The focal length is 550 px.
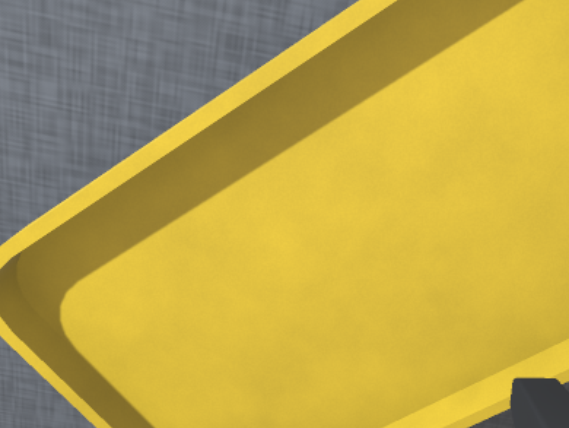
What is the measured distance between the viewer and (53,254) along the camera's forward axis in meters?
0.230

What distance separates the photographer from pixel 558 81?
6.97 inches

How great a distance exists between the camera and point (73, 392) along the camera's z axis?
0.778 ft

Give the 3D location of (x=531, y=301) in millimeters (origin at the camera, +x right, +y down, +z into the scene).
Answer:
(99, 35, 212)

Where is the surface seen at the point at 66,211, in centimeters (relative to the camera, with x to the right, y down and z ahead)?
(-7.5, -0.1, 20.4)

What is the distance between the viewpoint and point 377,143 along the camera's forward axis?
7.65 inches

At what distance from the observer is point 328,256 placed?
0.215 metres

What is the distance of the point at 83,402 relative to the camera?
9.40 inches

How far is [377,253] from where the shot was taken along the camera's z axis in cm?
21.2

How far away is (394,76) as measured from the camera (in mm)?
184
